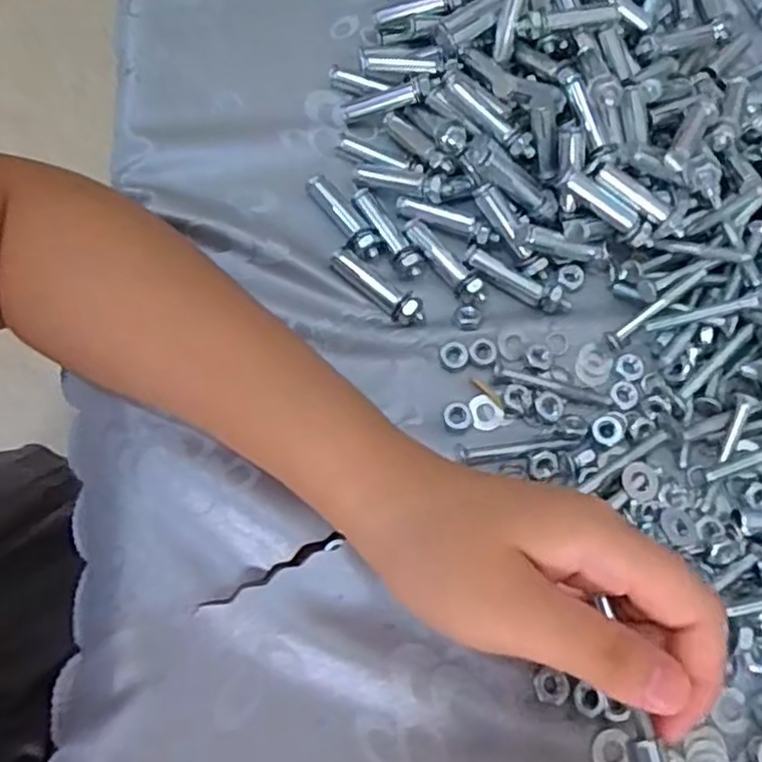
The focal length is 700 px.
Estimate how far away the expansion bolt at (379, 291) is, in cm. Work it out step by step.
Edge pixels: (331, 257), (422, 322)
True span ≈ 5.5 cm
Span in the image = sqrt((422 - 331)^2 + (322 - 257)^2) = 112 px
Depth = focal length * true span / span in the image = 700 * 5.5 / 112 = 34.4 cm
